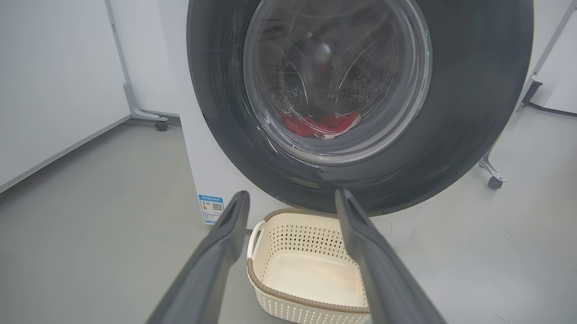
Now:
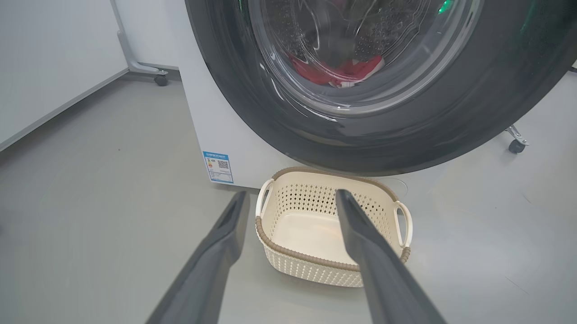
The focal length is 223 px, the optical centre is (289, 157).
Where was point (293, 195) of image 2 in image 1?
[284, 235]
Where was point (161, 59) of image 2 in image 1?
[162, 106]
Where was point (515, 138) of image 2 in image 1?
[492, 175]
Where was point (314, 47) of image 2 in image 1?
[300, 105]
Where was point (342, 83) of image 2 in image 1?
[325, 136]
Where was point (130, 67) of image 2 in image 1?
[132, 114]
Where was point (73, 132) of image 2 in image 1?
[72, 175]
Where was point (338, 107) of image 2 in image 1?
[322, 156]
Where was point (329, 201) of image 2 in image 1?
[319, 241]
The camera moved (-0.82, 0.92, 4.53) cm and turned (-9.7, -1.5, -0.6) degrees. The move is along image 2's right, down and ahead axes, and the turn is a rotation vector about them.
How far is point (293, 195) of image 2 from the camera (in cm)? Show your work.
In image 1: (284, 235)
Lens distortion: small
Without the rotation = (284, 235) rotated by (9.7, 1.5, 0.6) degrees = (289, 195)
Parallax in x = 289 - 293 = -4 px, too small to triangulate
Depth ~ 51.3 cm
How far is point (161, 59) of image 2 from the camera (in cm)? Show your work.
In image 1: (162, 106)
Lens distortion: small
Without the rotation = (162, 106) rotated by (9.7, 1.5, 0.6) degrees = (164, 64)
Parallax in y = 64 - 59 = 5 px, too small to triangulate
Depth ~ 87.2 cm
